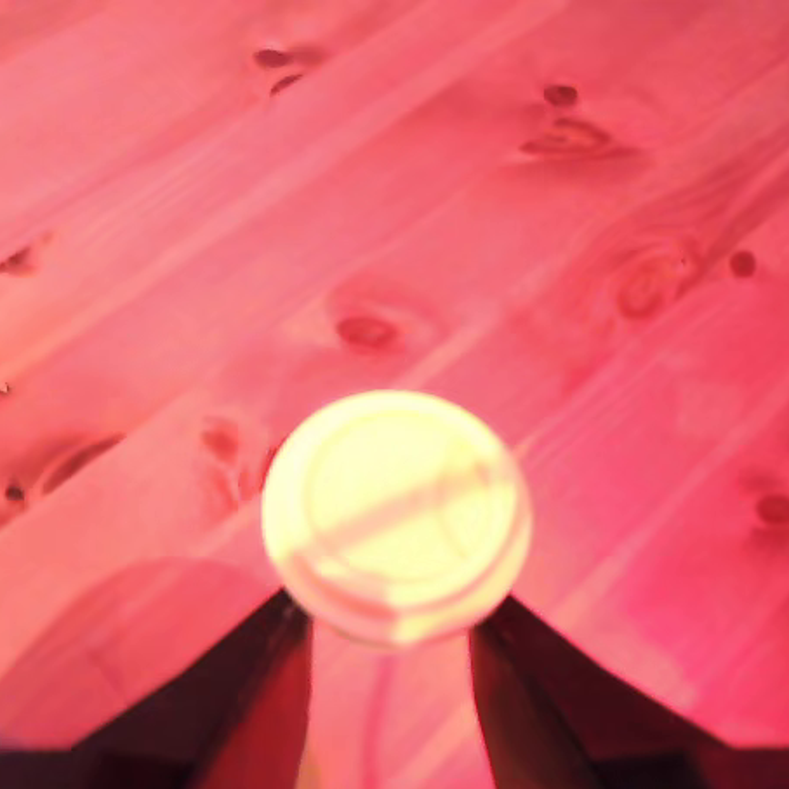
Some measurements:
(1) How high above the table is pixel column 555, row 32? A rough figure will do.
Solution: 0.00 m
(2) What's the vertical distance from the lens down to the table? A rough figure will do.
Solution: 0.25 m
